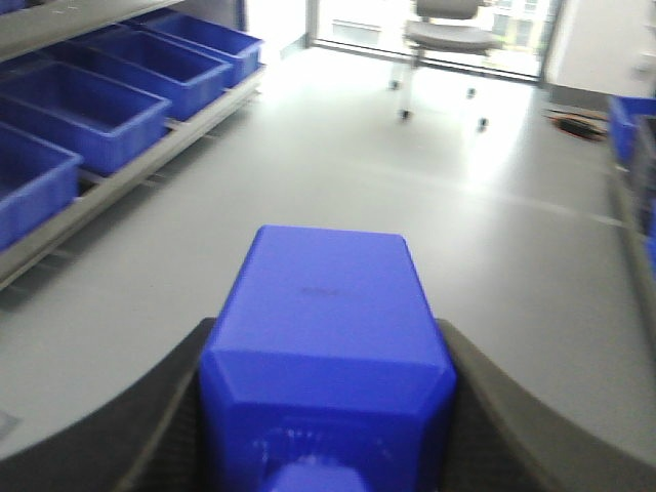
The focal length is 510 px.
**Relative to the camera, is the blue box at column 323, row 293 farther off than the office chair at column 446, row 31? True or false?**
false

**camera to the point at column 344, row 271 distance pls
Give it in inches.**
5.4

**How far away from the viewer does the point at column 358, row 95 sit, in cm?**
309.4

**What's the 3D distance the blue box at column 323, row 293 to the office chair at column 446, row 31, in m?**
2.984

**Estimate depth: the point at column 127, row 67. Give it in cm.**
201.0

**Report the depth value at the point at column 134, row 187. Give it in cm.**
191.0

